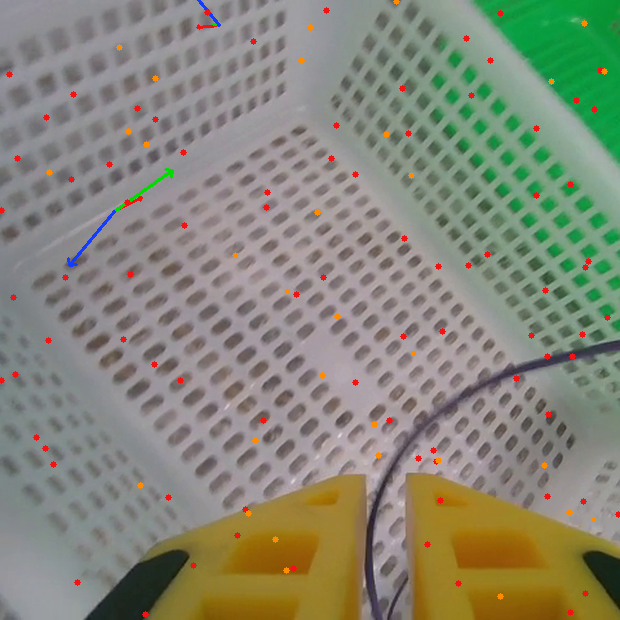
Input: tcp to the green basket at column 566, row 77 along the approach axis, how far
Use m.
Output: ~0.371 metres
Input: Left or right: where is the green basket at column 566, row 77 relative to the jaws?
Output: Right
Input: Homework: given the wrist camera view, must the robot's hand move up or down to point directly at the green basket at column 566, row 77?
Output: Up
